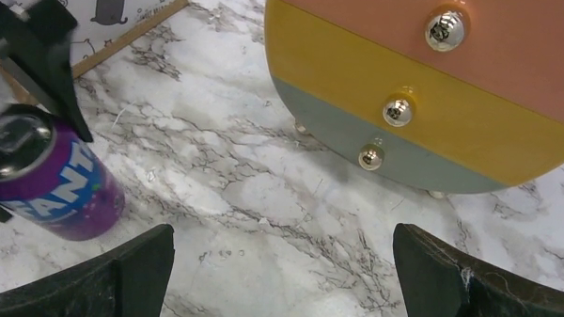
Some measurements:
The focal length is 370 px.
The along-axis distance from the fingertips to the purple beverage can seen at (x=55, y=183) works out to 7cm.
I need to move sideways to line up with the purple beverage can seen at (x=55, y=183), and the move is 15cm left.
